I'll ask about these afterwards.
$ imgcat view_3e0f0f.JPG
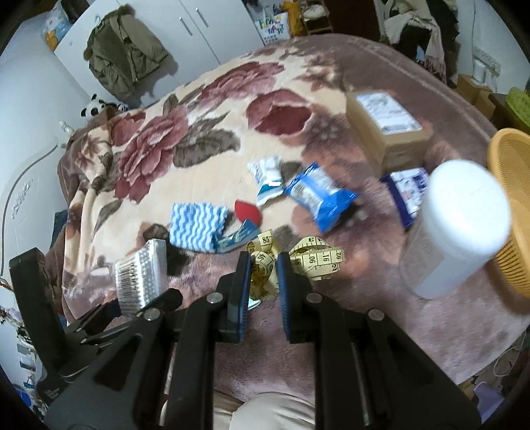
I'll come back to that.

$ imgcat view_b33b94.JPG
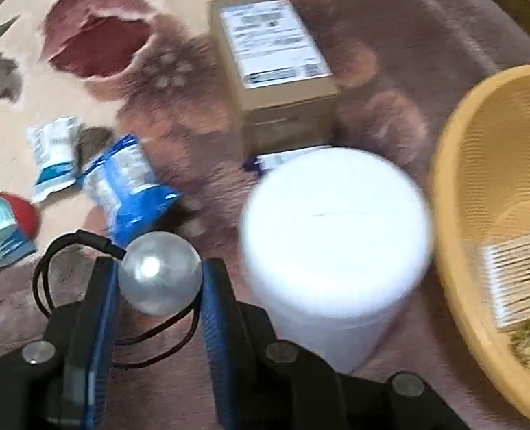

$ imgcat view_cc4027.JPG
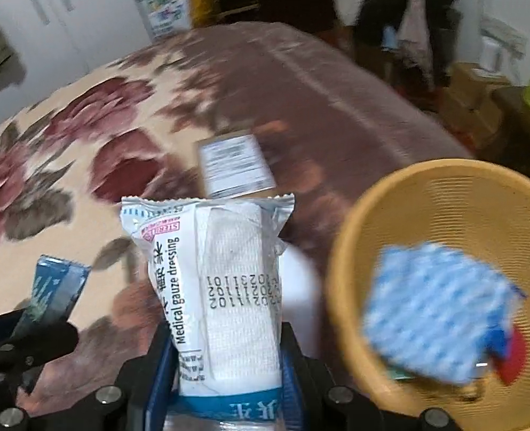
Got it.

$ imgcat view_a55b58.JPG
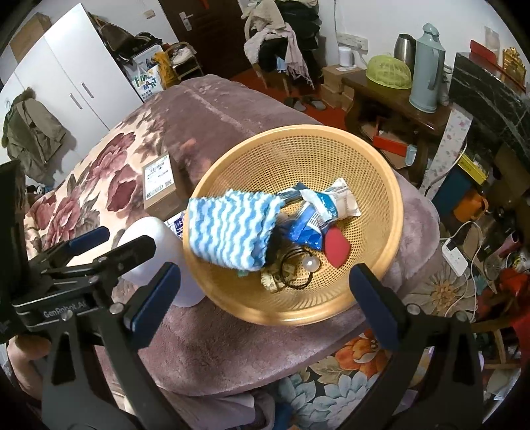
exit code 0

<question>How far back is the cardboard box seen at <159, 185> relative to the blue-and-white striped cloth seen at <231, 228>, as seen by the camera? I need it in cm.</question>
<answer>Around 18.2 centimetres deeper.</answer>
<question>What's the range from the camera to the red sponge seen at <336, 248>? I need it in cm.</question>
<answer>Approximately 25.2 centimetres.</answer>
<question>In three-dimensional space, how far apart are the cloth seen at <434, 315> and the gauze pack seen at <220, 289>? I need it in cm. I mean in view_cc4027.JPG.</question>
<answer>Estimated: 17.5 centimetres.</answer>
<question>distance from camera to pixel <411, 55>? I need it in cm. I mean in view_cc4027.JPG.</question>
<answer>About 129.4 centimetres.</answer>
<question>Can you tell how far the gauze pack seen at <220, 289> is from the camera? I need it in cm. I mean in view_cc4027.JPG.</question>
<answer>I'd say 9.7 centimetres.</answer>
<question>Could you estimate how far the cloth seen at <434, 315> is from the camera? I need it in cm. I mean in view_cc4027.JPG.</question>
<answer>Close to 20.1 centimetres.</answer>
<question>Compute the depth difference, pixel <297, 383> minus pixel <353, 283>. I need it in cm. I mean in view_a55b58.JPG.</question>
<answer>47.1 centimetres more distance.</answer>
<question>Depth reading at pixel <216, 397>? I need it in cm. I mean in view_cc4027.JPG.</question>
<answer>Roughly 8.7 centimetres from the viewpoint.</answer>
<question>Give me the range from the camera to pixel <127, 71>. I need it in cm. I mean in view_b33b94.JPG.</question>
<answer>I'd estimate 45.2 centimetres.</answer>
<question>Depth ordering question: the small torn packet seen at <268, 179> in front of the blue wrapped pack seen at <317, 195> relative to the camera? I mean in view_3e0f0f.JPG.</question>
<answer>No.</answer>
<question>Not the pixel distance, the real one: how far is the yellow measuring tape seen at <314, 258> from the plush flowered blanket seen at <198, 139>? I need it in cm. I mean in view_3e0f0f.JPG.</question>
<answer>About 55.7 centimetres.</answer>
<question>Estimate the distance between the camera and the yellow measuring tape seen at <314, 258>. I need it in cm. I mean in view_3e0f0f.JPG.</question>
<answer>It's roughly 12.5 centimetres from the lens.</answer>
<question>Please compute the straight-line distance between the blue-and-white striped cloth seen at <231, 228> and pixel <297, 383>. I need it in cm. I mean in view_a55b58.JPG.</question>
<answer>Looks like 76.6 centimetres.</answer>
